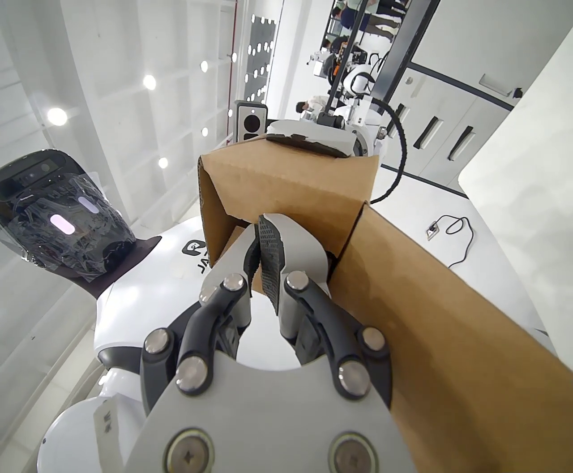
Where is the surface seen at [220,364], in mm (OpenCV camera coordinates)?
(-17, 40, 61)

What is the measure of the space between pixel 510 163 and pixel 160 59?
5333 millimetres

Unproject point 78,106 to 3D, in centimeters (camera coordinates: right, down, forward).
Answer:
(-297.6, -179.2, 303.2)

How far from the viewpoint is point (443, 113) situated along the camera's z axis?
0.773 meters

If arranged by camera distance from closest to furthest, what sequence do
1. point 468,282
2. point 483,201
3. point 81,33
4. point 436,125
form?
point 483,201, point 436,125, point 468,282, point 81,33

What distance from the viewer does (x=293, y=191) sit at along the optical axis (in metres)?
0.122

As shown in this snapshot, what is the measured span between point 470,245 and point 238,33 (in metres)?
7.243

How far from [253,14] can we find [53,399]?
367.24 inches

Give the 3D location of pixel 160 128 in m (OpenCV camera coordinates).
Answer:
(-2.409, -2.004, 4.347)

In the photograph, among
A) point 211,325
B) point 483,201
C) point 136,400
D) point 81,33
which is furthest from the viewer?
point 81,33

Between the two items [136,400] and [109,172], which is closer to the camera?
[136,400]

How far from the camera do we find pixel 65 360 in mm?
3533

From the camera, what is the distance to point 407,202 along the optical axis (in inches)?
87.93

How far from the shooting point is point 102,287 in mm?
351

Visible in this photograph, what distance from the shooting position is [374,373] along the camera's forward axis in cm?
6.3

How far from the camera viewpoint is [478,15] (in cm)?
56.0

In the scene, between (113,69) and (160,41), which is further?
(160,41)

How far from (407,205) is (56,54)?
474.6 centimetres

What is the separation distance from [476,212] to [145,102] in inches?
200.34

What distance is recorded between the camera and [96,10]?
8.871 feet

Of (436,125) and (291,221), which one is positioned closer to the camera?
(291,221)

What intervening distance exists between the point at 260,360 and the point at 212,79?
6672 millimetres

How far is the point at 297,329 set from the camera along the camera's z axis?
87mm
